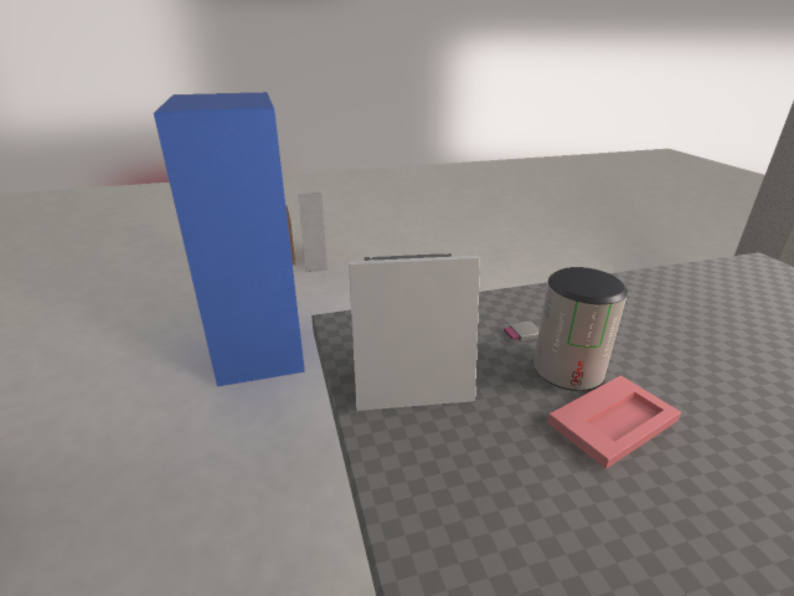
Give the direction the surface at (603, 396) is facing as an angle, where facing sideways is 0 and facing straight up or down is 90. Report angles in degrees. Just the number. 90
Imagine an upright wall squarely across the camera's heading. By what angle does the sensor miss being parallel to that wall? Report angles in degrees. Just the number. 29
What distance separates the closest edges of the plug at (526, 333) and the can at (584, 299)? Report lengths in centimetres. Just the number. 2.8
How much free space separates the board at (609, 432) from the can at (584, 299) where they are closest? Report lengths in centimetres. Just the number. 0.6
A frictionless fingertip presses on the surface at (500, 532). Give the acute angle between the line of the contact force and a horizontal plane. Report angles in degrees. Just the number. 90
